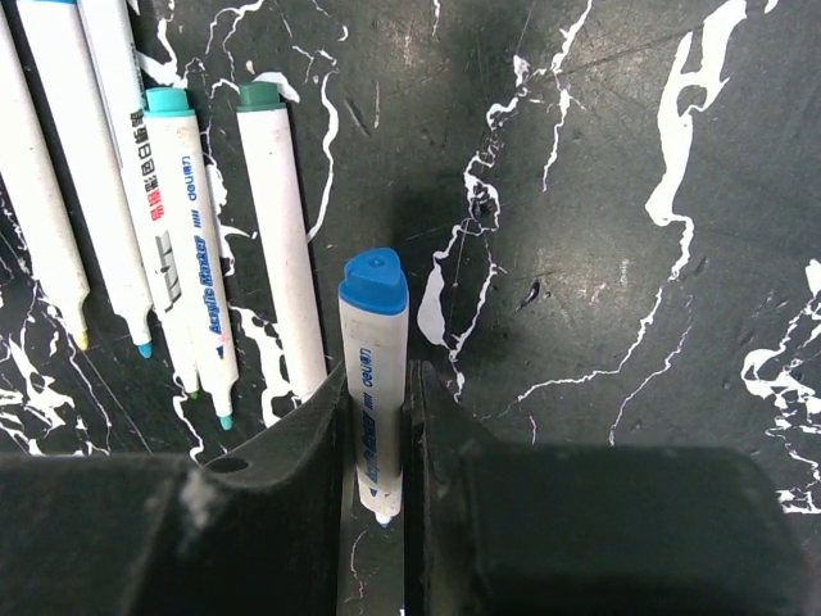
3 centimetres: is the blue cap near (375,285) wider than that? True or false?
Answer: false
What's the range from the camera to the white pen near (169,116)? No need to be exact. Reply in plain English.
Answer: It's roughly 13 centimetres from the lens.
